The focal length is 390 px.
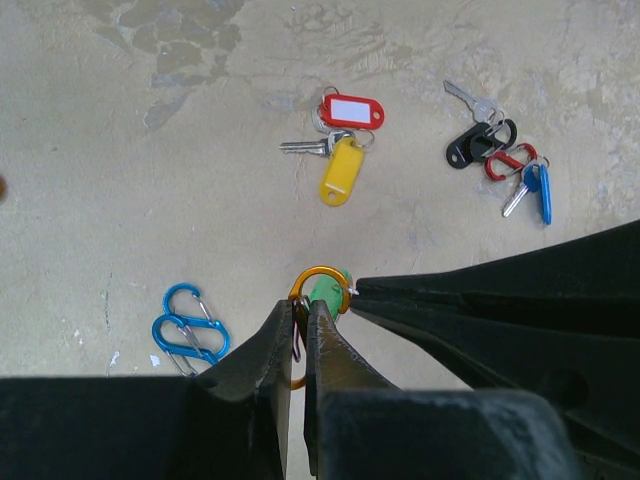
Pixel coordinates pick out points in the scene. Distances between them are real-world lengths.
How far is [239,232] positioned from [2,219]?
13.1 centimetres

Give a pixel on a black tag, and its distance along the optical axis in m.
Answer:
[462, 152], 0.296 m

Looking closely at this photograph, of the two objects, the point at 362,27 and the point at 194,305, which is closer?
the point at 194,305

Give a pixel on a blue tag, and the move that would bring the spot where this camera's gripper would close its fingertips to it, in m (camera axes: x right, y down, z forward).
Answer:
[544, 193], offset (0.184, -0.065, 0.160)

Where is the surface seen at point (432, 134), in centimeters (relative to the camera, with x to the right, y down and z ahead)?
(8.2, -8.3, 29.5)

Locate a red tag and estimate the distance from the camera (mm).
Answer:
(352, 110), 274 mm

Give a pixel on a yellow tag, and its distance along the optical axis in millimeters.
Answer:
(340, 170), 267 millimeters

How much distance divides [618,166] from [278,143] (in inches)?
12.02

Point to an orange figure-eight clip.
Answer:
(320, 278)

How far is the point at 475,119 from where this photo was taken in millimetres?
305

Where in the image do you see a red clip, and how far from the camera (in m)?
(510, 160), 0.306 m

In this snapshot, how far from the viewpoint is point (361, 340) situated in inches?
10.45

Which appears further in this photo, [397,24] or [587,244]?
[397,24]

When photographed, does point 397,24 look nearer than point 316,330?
No

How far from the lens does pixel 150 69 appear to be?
0.24 m

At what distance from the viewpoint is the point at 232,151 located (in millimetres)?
253

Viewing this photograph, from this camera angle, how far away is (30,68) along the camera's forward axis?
0.23 metres

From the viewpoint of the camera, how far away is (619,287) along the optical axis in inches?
3.06

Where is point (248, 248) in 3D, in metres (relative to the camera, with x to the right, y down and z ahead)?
(-0.049, 0.003, 0.251)

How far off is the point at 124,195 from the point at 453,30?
27.6 centimetres

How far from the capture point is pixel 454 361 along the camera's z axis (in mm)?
125

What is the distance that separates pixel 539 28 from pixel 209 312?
1.171ft

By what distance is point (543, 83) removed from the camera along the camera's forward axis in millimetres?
329
